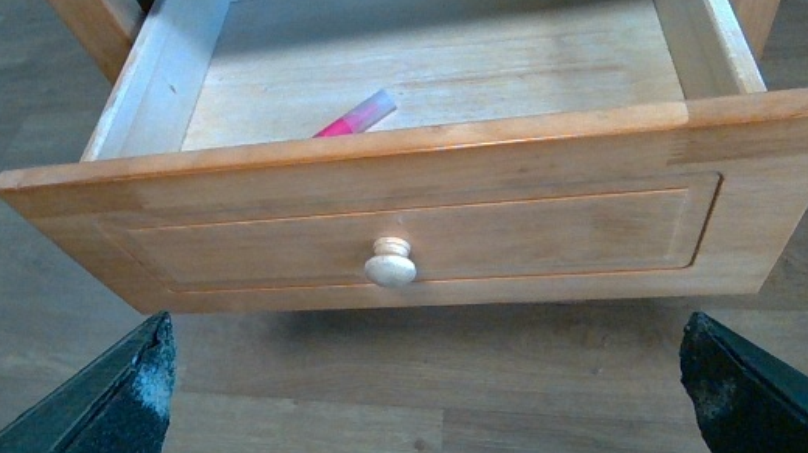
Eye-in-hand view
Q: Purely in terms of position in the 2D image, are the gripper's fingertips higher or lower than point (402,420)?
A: higher
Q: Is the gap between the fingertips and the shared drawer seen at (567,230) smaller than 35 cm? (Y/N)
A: Y
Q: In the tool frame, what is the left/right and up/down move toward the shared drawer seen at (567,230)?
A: right by 8.4 cm, then down by 8.9 cm
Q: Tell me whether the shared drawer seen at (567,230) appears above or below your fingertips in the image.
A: above
